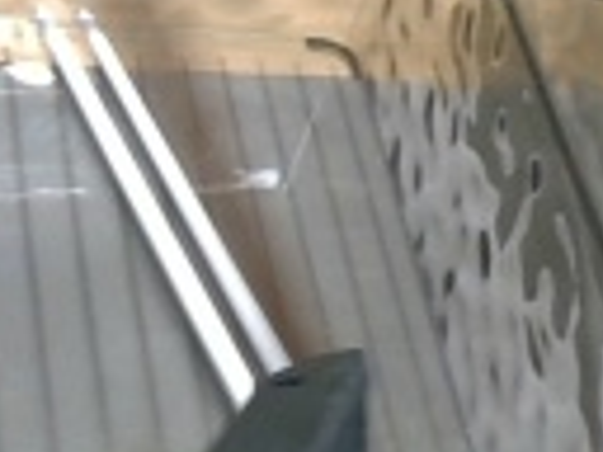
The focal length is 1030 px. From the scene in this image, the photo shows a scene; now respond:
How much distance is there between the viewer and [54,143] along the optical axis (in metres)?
0.259

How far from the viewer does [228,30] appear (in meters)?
0.285

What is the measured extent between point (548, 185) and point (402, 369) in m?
0.064

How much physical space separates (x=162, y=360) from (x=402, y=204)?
75 mm

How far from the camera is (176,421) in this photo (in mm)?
222

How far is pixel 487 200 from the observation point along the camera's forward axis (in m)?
0.224

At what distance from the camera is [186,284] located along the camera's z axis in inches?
9.48

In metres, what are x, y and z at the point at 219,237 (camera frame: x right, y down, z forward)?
(-0.018, 0.003, 0.250)

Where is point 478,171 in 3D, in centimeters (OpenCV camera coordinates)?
(3.9, -1.2, 22.8)

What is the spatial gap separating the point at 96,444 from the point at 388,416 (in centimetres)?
6.3

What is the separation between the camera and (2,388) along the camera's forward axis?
0.219m

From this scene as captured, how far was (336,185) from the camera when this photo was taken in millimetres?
269

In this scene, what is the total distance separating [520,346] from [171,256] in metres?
0.083

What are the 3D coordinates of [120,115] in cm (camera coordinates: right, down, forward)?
(-4.1, -2.6, 26.6)

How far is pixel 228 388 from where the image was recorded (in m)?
0.227

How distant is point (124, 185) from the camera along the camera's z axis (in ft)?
0.834

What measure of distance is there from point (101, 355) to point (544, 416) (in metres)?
0.094
